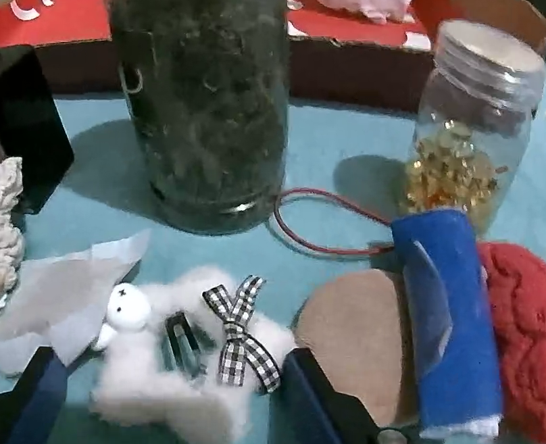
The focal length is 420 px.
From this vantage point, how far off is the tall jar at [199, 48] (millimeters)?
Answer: About 102 millimeters from the camera.
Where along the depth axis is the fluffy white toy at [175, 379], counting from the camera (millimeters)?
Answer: About 104 millimeters.
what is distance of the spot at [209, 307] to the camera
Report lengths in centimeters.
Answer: Estimated at 12 centimeters.
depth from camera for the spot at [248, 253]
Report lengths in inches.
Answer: I'd estimate 6 inches.
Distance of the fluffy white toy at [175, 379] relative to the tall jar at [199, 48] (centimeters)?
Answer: approx 9 centimeters
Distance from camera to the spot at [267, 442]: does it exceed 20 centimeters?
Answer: no
